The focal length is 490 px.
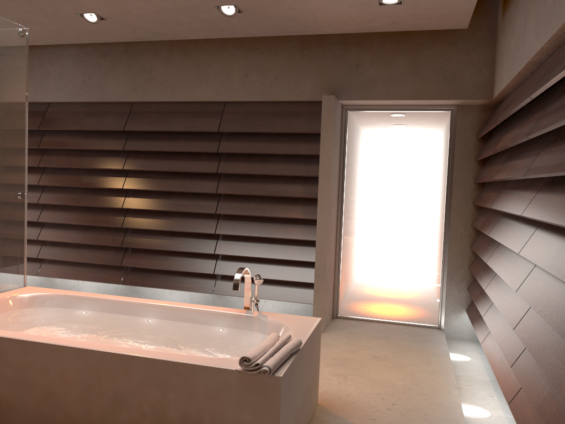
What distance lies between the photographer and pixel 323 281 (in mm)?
4139

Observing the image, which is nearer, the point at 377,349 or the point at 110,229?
the point at 377,349

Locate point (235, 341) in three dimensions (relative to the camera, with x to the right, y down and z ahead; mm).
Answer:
(-246, 682, 2578)

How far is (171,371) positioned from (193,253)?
272 centimetres

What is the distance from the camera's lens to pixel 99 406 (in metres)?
2.14

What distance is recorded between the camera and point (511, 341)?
263 centimetres

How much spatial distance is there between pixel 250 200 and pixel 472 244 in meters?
1.99

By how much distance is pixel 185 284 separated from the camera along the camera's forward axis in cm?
469

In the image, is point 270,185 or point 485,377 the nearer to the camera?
point 485,377

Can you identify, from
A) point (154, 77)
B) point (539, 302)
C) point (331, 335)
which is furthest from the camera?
point (154, 77)

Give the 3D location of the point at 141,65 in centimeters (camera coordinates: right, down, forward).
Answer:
(-137, -142, 475)

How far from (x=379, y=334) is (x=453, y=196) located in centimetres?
137

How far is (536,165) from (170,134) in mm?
3386

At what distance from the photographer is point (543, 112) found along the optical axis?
91.4 inches

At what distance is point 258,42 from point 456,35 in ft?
5.58

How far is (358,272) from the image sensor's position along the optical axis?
15.1ft

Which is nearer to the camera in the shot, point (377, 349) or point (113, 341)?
point (113, 341)

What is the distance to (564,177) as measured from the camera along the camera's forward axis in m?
2.09

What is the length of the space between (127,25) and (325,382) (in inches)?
125

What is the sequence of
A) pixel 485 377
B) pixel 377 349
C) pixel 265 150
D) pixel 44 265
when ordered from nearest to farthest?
pixel 485 377 < pixel 377 349 < pixel 265 150 < pixel 44 265

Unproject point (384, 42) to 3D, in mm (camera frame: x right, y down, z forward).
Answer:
(867, -1440, 4166)

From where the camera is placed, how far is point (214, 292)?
4587mm

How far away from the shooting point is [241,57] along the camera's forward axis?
4.49 metres
